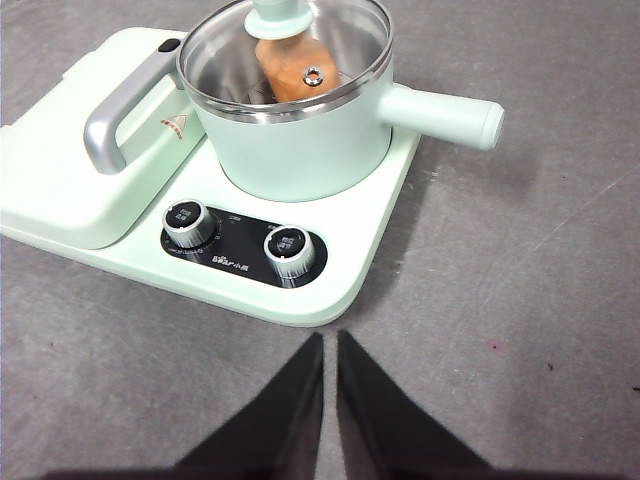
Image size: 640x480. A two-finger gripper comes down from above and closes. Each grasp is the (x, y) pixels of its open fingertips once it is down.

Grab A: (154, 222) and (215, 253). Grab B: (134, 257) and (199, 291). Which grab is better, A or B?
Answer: A

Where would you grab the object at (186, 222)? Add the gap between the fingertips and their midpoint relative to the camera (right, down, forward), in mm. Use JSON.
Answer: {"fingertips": [[159, 215], [227, 241]], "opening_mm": 67, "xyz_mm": [-103, -8, 345]}

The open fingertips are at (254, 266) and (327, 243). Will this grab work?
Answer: Yes

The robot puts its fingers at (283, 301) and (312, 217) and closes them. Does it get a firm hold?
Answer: No

